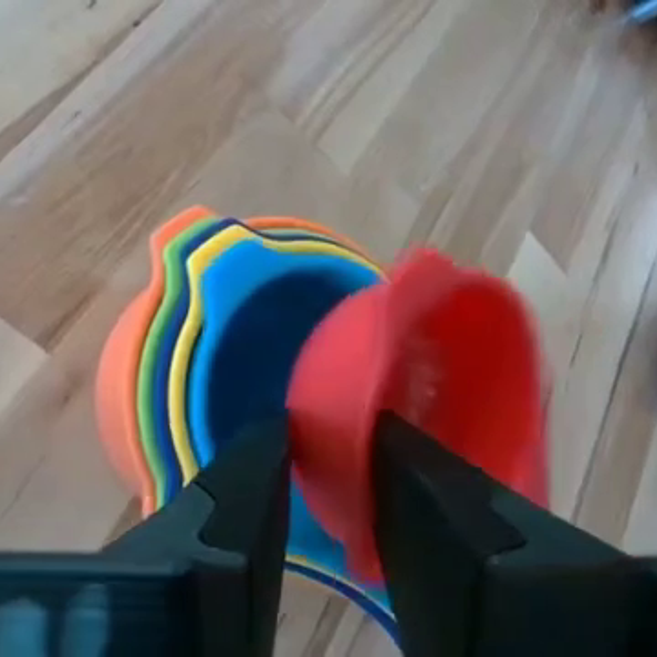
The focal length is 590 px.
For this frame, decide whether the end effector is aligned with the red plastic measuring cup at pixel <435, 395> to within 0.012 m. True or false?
false

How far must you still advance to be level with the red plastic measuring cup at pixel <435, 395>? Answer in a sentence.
Moving straight along its axis, the tool tip reaches the level of the red plastic measuring cup at pixel <435, 395> after 1.7 cm.

